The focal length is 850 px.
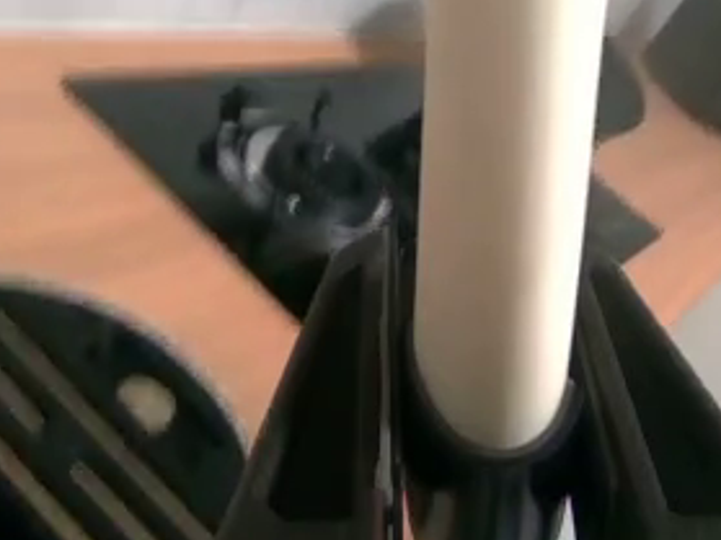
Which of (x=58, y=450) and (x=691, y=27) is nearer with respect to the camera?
(x=58, y=450)

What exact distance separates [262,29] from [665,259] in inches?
22.28

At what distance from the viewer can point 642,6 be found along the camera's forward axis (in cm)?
177.9

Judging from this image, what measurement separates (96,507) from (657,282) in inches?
33.87

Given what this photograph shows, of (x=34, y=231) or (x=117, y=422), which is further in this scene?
(x=34, y=231)

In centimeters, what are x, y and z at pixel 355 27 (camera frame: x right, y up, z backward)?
(-0.4, 31.5, -109.9)

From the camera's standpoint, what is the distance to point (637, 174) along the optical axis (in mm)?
1227

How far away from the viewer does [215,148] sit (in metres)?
0.75

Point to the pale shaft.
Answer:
(505, 164)

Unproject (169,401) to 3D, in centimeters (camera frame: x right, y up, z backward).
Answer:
(-5.8, -4.1, -25.9)

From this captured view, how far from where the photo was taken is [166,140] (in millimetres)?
731

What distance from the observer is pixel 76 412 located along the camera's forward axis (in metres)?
0.24

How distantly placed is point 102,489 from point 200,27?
767 millimetres

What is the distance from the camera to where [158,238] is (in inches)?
24.71

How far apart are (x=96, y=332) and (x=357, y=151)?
62.9 cm

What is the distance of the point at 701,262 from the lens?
3.611 feet

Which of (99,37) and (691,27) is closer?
(99,37)

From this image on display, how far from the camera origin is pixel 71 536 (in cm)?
21.2
